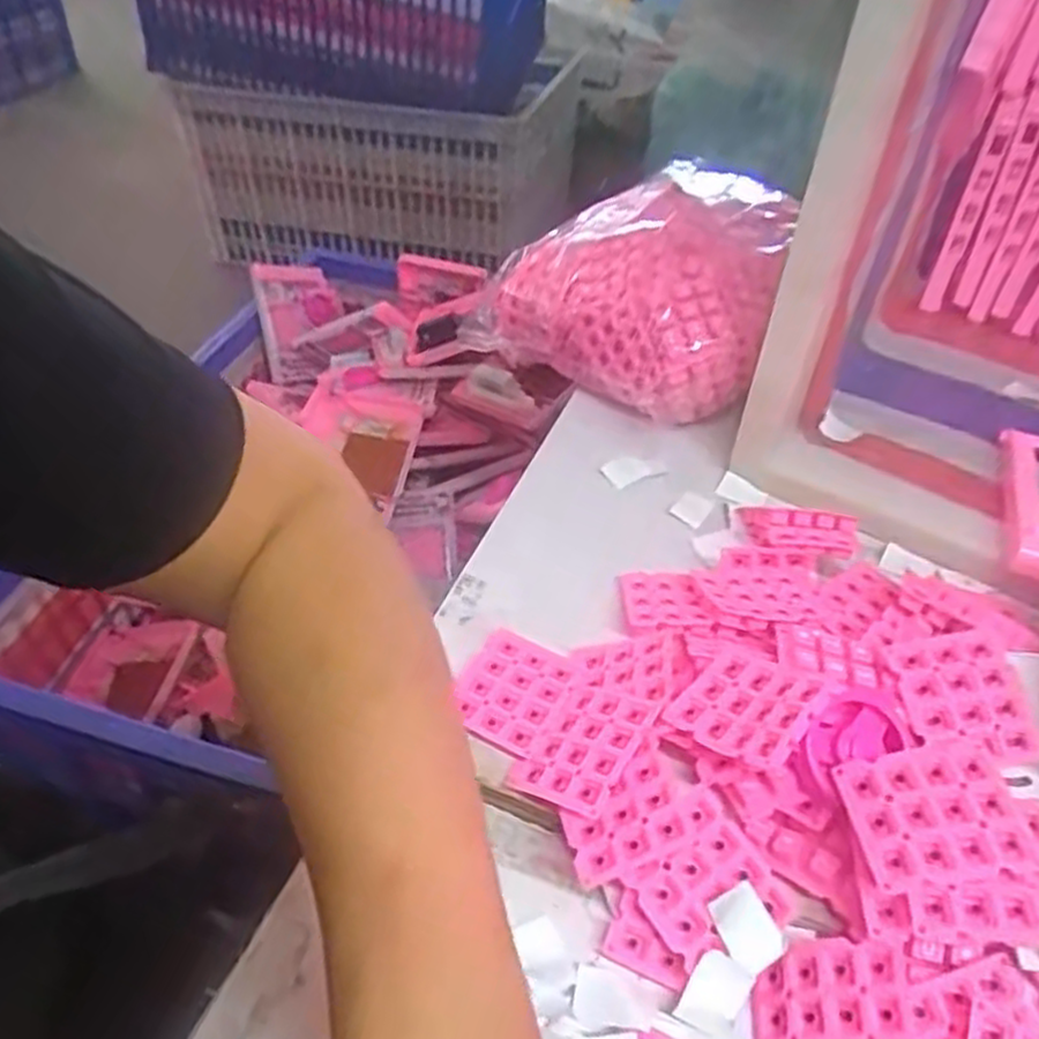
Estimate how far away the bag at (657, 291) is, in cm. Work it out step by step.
Edge pixels: (502, 264), (753, 375)
Physical span ≈ 20.3 cm
Apparent span = √((753 - 502)² + (375 - 264)²) = 274 px
Focal length ≈ 820 px
Distance = focal length · physical span / apparent span = 820 · 20.3 / 274 = 60.8 cm
